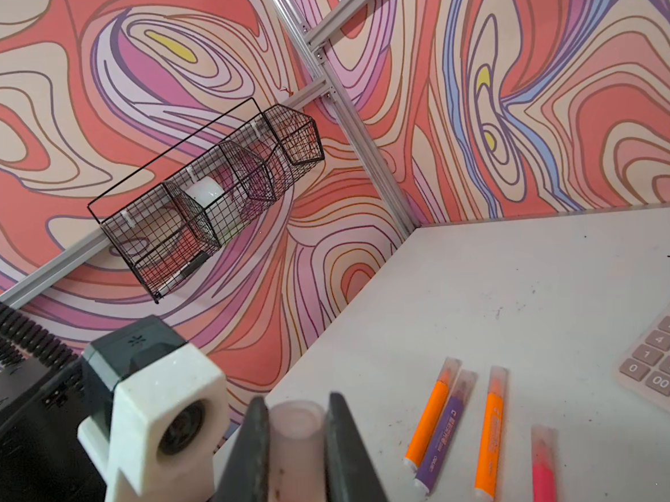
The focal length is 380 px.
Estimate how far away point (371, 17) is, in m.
0.719
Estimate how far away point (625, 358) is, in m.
0.346
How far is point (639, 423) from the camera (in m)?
0.310
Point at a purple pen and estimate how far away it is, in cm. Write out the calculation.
Location: (464, 385)
Edge pixels: (421, 488), (469, 371)
Size in pixels = sqrt((469 - 421)^2 + (488 - 371)^2) = 126 px
Actual size ≈ 13.2 cm
Distance from the camera = focal length * actual size / size in pixels = 380 * 13.2 / 126 = 39.8 cm
